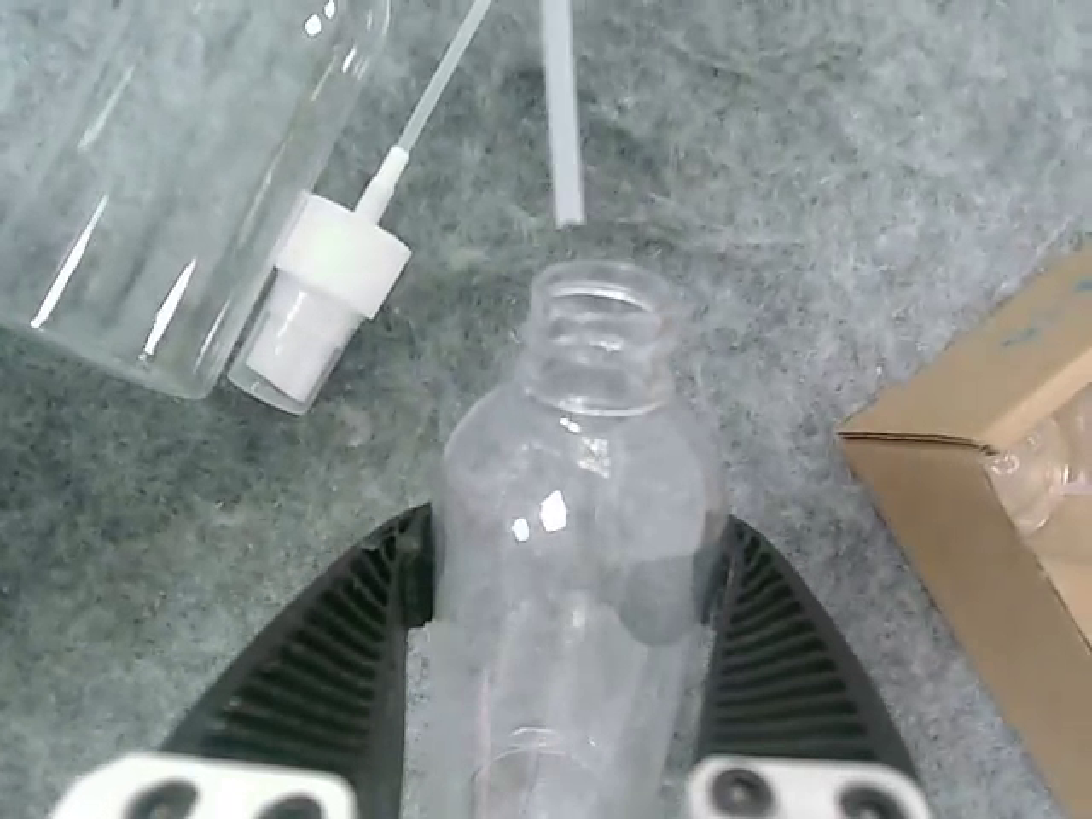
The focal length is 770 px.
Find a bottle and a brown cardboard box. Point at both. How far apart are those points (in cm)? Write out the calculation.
Bottle: pixel (582, 516), depth ≈ 12.4 cm
Brown cardboard box: pixel (1014, 596), depth ≈ 15.5 cm
Gap in the image plane ≈ 9.0 cm
Depth gap = 15.5 - 12.4 = 3.1 cm
Total distance = √(gap in the image plane² + depth gap²) = √(9.0² + 3.1²) = 9.5 cm
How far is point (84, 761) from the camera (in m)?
0.16
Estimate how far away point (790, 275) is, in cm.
18.6
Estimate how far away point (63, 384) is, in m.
0.16
